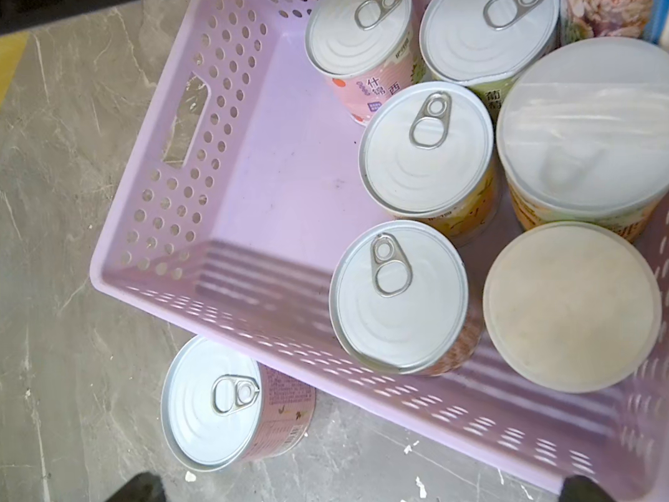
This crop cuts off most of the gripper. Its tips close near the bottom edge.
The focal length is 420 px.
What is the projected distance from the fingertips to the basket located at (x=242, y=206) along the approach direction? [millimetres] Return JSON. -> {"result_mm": 275}
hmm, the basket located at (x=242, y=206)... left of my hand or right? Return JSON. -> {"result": "left"}
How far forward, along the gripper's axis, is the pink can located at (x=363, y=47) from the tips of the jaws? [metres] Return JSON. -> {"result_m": 0.237}
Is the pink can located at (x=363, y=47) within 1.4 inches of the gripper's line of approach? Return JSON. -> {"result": false}
